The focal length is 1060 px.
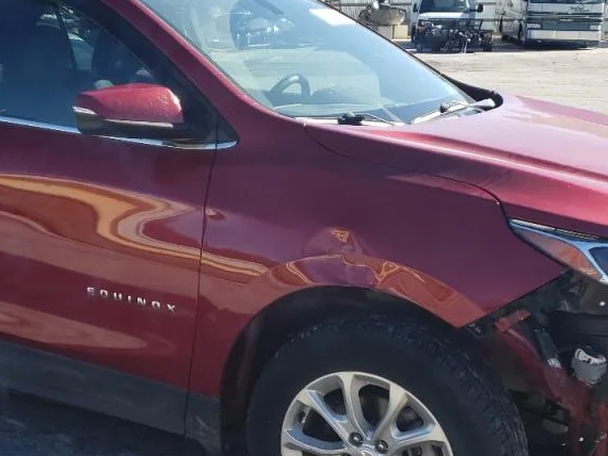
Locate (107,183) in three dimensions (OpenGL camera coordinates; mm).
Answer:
(-649, 147, -3455)

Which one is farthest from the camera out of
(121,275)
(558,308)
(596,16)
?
(596,16)

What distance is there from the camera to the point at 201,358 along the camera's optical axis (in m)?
3.37

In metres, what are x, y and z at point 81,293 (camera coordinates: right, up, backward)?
(-0.76, -0.22, -3.56)

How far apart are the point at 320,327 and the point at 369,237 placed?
316 millimetres

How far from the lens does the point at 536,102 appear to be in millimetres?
4501

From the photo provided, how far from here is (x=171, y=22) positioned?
360 centimetres

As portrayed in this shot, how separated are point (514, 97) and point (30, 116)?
2089mm

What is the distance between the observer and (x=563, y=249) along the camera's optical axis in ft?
9.51

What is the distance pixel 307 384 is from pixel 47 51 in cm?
158

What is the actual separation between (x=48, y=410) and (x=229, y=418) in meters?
1.37

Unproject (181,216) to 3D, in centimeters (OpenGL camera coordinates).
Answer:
(-39, 4, -333)

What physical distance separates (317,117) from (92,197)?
786 millimetres

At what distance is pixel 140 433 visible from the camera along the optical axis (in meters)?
4.35

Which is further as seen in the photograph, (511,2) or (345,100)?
(511,2)

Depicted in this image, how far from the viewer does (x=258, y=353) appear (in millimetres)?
3391

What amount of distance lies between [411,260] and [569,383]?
529 mm

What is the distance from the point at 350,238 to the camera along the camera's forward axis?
308cm

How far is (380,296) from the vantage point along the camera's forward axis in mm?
3087

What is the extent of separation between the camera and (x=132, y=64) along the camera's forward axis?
3.56 metres

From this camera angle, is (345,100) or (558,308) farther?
(345,100)

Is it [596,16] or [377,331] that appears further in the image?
[596,16]

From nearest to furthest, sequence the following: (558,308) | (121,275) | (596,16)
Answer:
1. (558,308)
2. (121,275)
3. (596,16)
